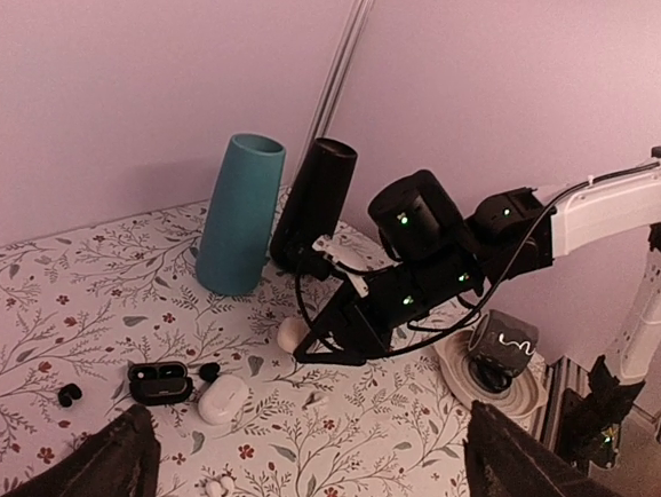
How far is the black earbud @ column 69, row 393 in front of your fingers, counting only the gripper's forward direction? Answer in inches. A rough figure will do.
Roughly 6in ahead of the tips.
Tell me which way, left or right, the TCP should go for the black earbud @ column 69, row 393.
left
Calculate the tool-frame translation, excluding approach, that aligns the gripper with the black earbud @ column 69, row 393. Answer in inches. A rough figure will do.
It's 10in left and 8in down.
